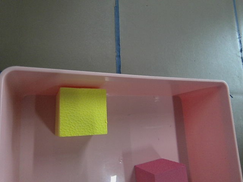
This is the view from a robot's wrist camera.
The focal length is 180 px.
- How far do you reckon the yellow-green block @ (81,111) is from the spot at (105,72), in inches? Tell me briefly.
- 4.5 in
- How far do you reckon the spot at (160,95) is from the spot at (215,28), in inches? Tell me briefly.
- 11.4 in
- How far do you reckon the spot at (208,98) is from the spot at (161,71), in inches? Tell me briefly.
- 4.2 in
